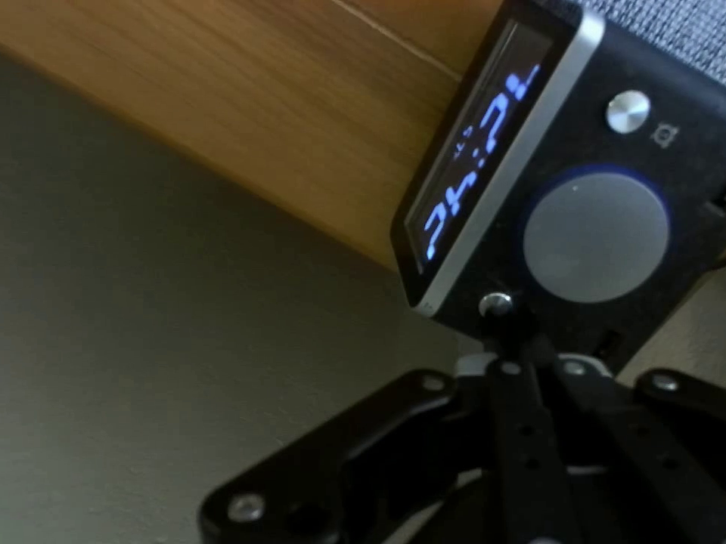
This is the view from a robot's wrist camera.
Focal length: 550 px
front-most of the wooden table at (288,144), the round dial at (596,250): round dial
